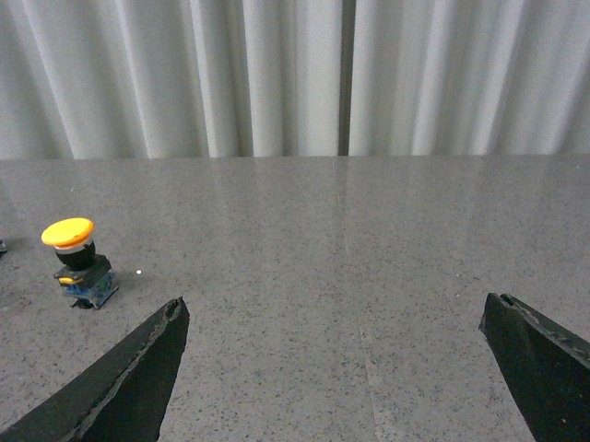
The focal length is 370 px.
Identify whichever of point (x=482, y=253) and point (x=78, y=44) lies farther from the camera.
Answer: point (x=78, y=44)
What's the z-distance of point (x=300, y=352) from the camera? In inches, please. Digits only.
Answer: 11.5
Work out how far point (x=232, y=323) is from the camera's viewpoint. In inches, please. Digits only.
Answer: 12.5
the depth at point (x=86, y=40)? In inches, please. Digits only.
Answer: 24.2
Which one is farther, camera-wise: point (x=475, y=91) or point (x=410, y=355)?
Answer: point (x=475, y=91)
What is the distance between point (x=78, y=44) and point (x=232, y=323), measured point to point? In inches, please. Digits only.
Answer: 22.9
